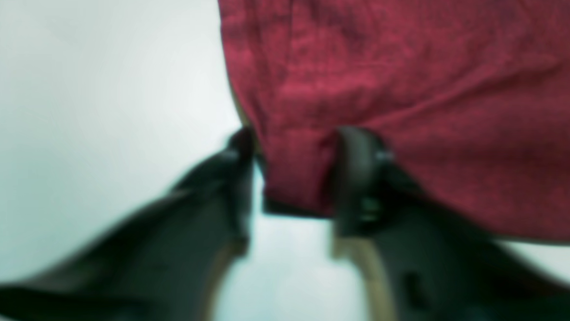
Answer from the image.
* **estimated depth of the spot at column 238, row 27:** 14.4 cm
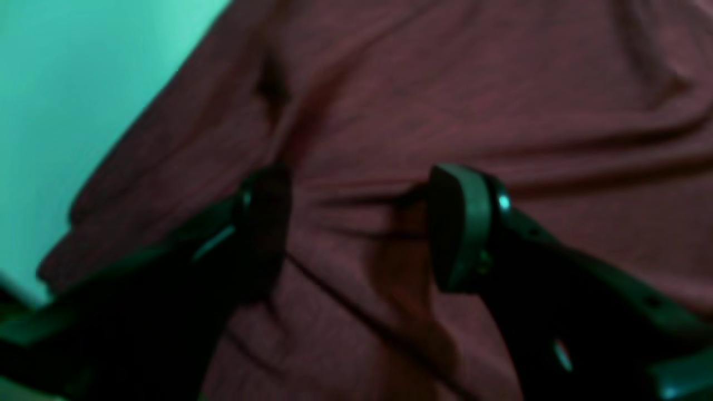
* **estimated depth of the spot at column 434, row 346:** 12.5 cm
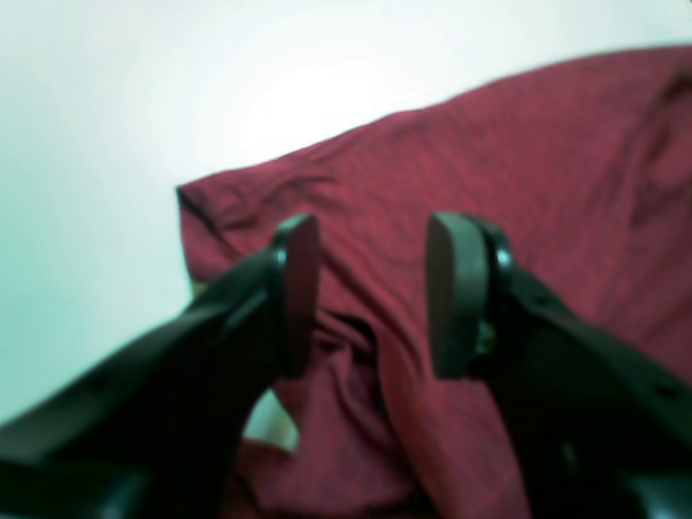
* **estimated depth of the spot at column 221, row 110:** 18.4 cm
